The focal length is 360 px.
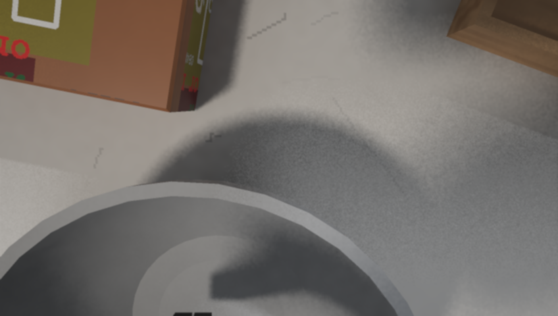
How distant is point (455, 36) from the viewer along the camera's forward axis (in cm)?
10.6

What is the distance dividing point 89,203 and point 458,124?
104 millimetres

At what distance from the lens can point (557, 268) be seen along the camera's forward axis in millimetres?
119

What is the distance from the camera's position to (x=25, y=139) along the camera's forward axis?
0.116m

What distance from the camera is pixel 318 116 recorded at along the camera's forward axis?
113 mm

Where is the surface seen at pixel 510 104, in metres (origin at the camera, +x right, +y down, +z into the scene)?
(0.071, -0.016, 0.111)

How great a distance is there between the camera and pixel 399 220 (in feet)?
0.385

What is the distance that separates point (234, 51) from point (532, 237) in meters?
0.112

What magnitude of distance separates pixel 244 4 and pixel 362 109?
0.157 feet

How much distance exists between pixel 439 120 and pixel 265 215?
6.1 centimetres

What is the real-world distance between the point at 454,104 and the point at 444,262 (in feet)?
0.168

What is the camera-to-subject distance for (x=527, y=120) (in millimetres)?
112

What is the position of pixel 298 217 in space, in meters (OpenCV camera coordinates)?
(0.004, 0.012, 0.074)

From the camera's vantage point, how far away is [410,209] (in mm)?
117

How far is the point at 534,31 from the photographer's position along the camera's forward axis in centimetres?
10.5

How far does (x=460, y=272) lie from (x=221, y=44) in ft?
0.349

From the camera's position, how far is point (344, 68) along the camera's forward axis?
0.364 ft

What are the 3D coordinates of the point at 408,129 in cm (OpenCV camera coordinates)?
(4.1, -0.9, 11.3)
